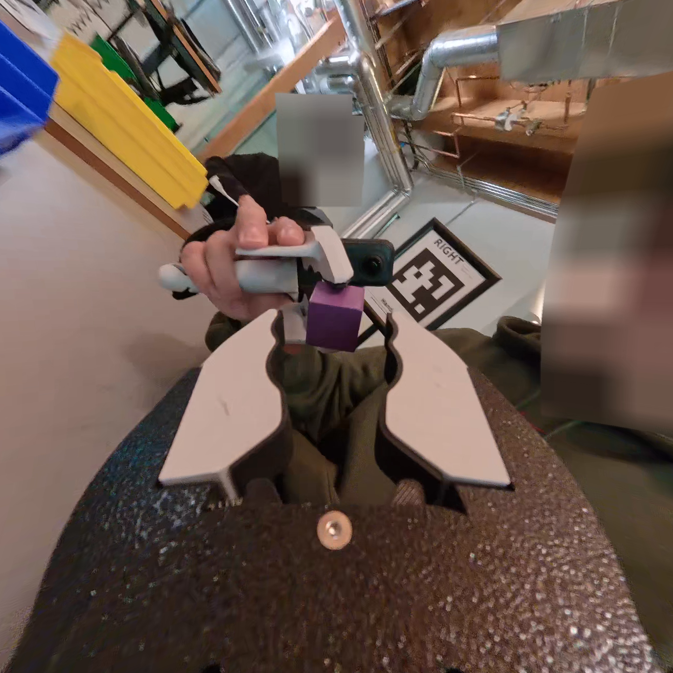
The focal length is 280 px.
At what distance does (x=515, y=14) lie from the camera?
164.3 cm

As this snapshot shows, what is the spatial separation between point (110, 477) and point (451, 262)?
2.615 ft

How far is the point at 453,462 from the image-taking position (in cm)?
6.4

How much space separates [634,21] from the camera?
4.124ft

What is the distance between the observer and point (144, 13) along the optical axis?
2.05 metres

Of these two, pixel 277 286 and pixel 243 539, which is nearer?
pixel 243 539

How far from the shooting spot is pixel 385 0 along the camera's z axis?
9.263ft

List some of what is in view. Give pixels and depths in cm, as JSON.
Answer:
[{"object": "pale table", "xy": [80, 291], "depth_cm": 26.1}, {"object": "blue bin", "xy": [18, 91], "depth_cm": 29.7}]

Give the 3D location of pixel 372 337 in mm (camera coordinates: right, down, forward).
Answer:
(245, 8, 1906)

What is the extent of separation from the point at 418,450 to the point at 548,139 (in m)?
3.36

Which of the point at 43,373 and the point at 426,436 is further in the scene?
the point at 43,373

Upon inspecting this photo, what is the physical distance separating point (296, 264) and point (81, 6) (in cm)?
122.9

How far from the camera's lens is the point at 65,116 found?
489mm

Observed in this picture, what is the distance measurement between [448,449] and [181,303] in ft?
1.38

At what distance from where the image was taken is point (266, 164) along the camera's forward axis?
1220 mm

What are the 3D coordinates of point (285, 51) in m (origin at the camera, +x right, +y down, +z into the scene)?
(-0.748, -4.187, 4.141)

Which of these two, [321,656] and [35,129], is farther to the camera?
[35,129]

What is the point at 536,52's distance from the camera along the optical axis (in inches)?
64.39
